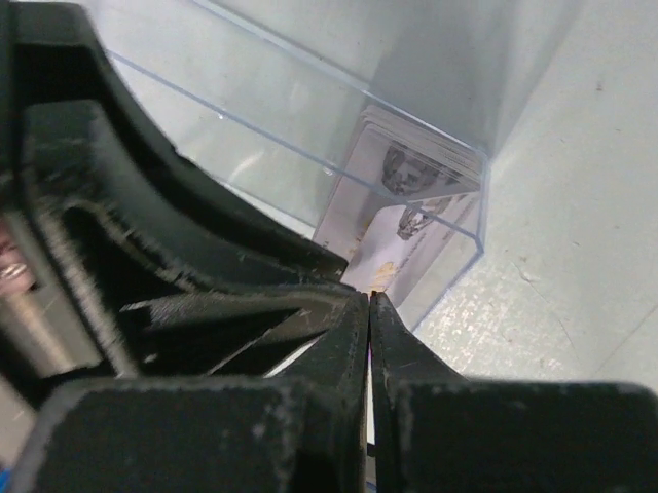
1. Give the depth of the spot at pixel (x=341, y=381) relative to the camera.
7.6 centimetres
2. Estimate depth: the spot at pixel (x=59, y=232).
7.0 centimetres
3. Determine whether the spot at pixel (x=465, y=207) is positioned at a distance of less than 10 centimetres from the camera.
no
